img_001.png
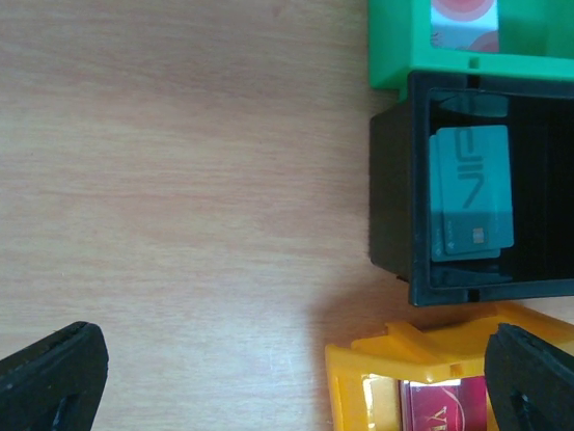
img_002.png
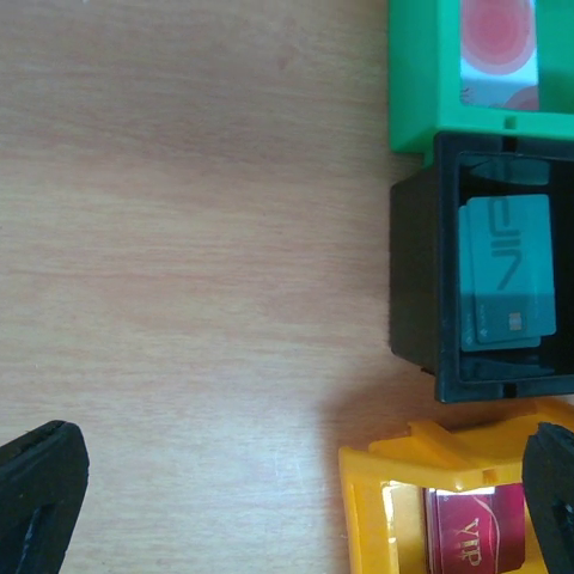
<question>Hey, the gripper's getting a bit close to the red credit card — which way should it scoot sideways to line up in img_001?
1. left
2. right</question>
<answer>2.</answer>
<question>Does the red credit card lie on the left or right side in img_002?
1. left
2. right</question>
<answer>2.</answer>
